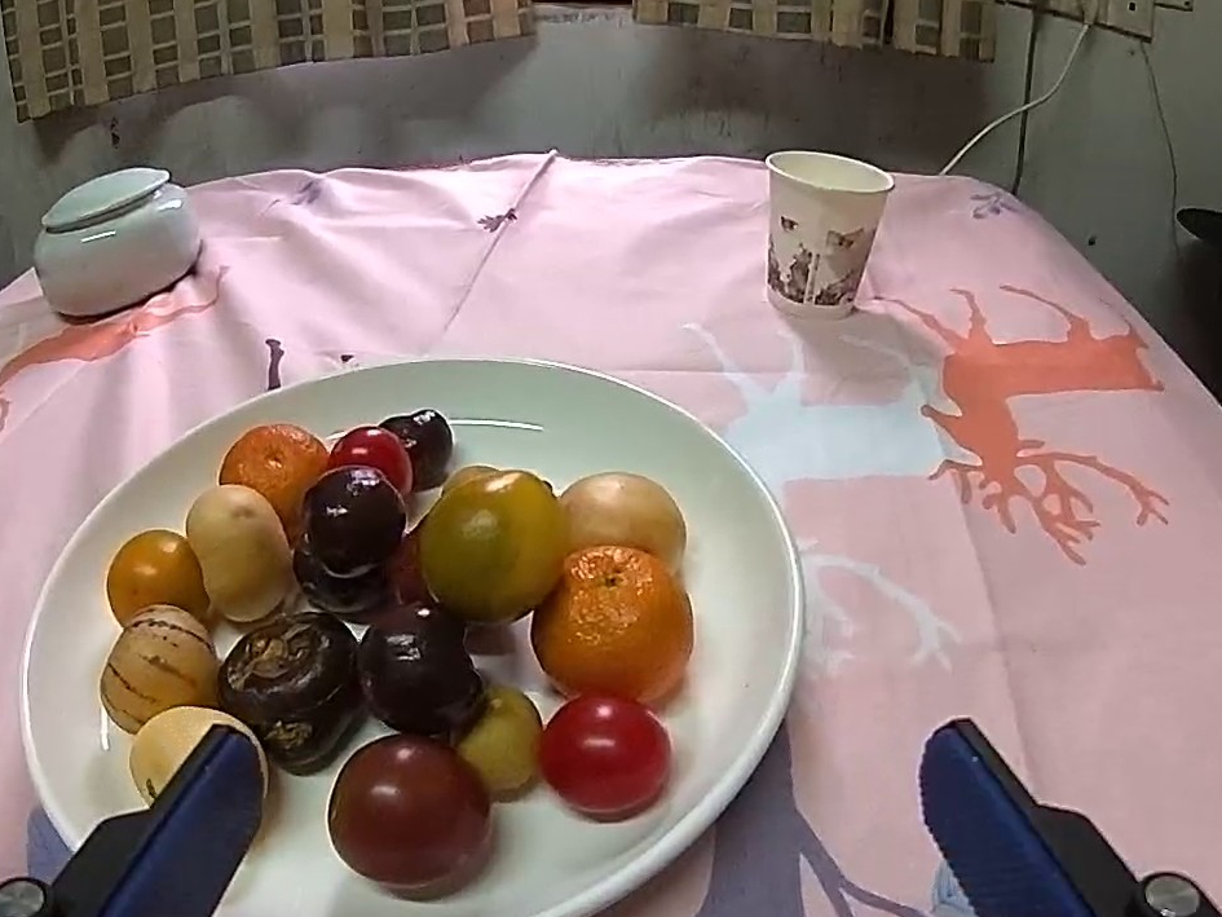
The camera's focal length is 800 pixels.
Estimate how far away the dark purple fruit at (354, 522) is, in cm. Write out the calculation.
Actual size ≈ 3.4 cm
Edge pixels: (354, 466), (354, 576)
Size in the image = 576 − 466 = 110 px
Distance from the camera = focal length × actual size / size in the image = 800 × 3.4 / 110 = 24.7 cm
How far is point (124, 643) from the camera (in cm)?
19.8
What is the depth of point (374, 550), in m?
0.240
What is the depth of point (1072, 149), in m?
0.947
